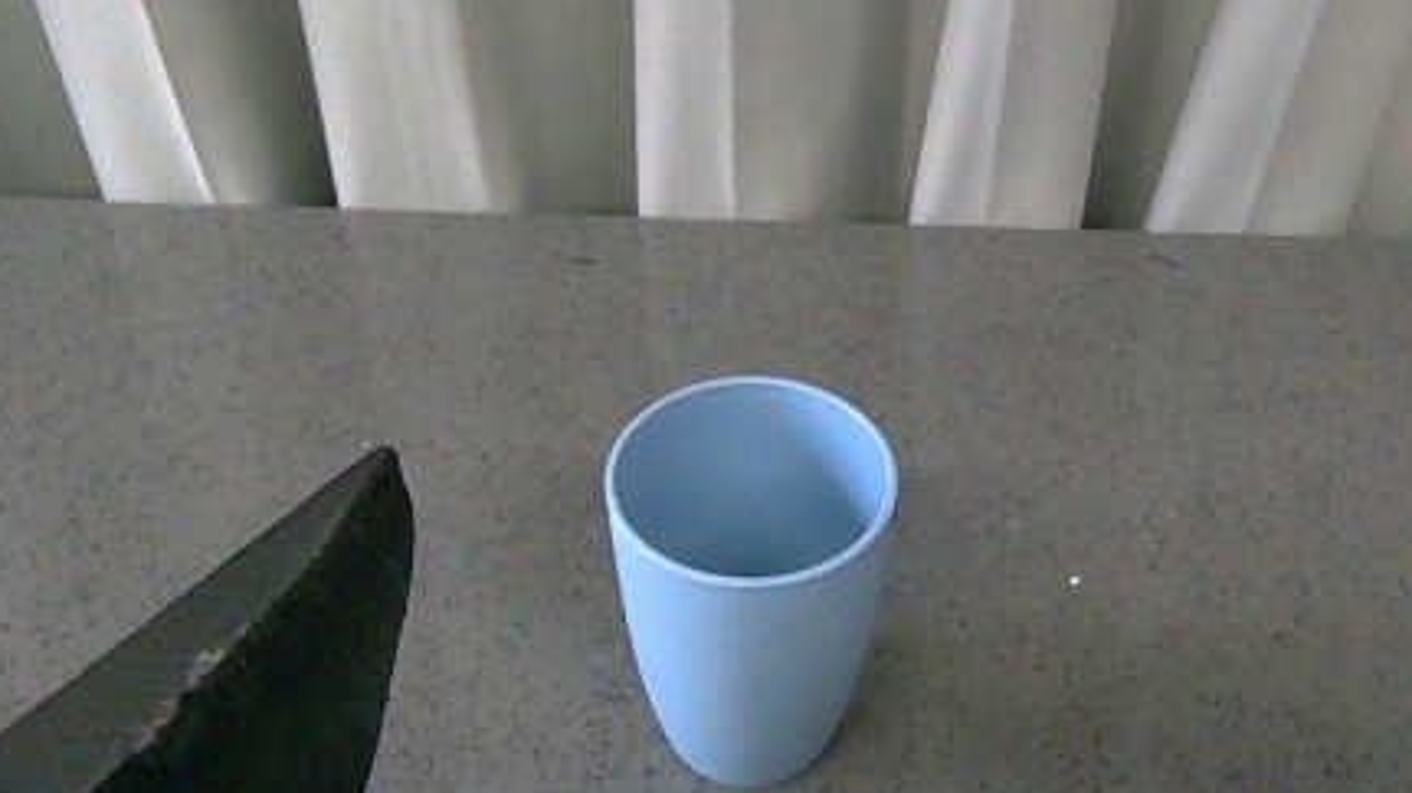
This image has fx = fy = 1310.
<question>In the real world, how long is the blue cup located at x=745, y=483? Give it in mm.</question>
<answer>117 mm.</answer>
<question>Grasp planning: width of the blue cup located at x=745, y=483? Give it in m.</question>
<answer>0.068 m.</answer>
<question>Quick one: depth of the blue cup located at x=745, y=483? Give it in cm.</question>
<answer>39.7 cm.</answer>
